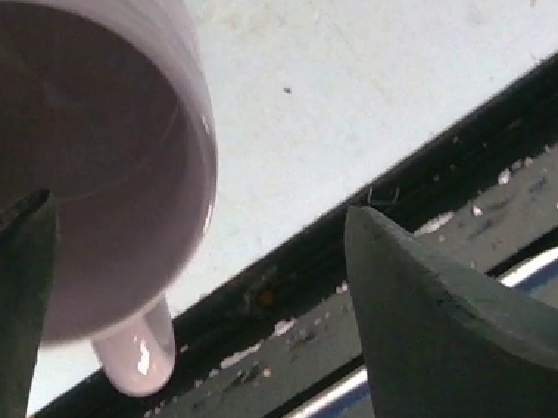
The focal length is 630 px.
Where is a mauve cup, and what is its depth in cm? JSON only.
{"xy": [6, 84], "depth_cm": 21.0}
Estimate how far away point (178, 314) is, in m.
0.266
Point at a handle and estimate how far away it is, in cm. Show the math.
Position in the image: (136, 348)
Opposite edges: (108, 375), (172, 336)
Size in the image = sqrt((172 - 108)**2 + (375 - 336)**2) = 75 px
Real size ~ 2.1 cm
Depth = focal length * real size / size in the image = 630 * 2.1 / 75 = 17.6 cm
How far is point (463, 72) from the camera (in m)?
0.237
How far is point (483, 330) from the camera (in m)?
0.078
